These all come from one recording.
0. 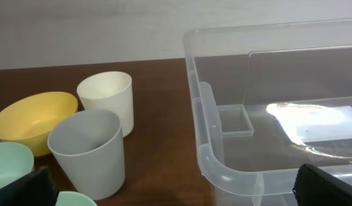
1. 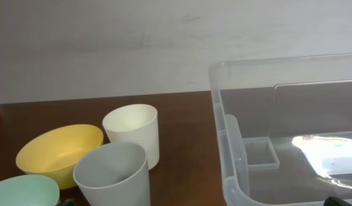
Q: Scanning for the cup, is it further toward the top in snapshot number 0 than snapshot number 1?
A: Yes
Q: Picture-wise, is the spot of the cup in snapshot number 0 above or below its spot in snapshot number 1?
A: Above
